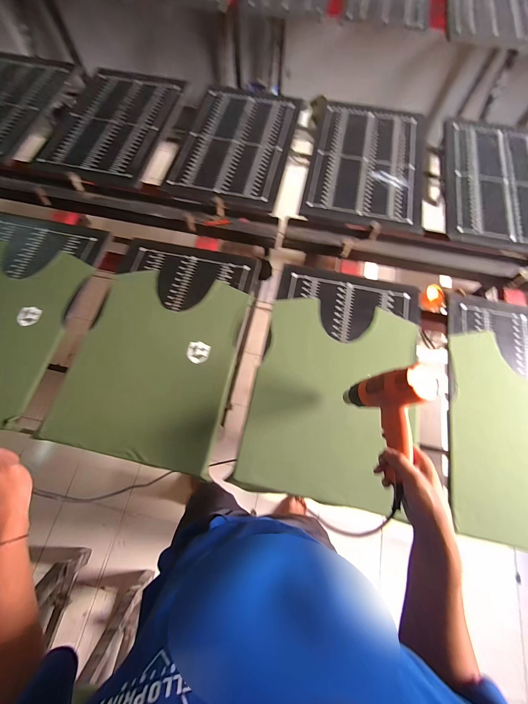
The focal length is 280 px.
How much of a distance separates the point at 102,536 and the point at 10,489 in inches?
51.70

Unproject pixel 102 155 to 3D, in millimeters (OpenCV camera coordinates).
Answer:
(-584, -708, 1001)

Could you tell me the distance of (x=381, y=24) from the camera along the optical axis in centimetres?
133.1

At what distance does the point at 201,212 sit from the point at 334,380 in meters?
0.680

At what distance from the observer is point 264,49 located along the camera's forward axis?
1973 mm

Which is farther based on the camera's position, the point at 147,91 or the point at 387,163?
the point at 147,91

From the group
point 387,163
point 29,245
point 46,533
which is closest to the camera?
point 29,245

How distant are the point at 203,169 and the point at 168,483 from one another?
150.1cm

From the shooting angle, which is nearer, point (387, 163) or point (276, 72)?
point (387, 163)

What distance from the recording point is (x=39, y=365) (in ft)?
2.438

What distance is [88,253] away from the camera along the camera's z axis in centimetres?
83.8

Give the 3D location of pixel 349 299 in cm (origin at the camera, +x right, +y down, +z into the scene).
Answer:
(24.5, -15.0, 79.0)

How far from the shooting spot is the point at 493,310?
0.795 m

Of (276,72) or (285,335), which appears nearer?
(285,335)

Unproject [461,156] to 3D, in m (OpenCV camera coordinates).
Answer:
(0.738, -0.731, 1.035)

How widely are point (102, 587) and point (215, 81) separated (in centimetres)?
329.5

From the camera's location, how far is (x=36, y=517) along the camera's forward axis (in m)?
1.338

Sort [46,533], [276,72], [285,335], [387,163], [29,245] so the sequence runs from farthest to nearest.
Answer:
[276,72] > [46,533] > [387,163] > [29,245] > [285,335]

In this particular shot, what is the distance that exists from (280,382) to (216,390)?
0.532ft

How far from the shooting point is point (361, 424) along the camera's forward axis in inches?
25.40

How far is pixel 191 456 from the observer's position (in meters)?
0.638

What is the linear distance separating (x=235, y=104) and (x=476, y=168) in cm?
94.8

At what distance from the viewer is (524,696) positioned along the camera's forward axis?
1.196 m
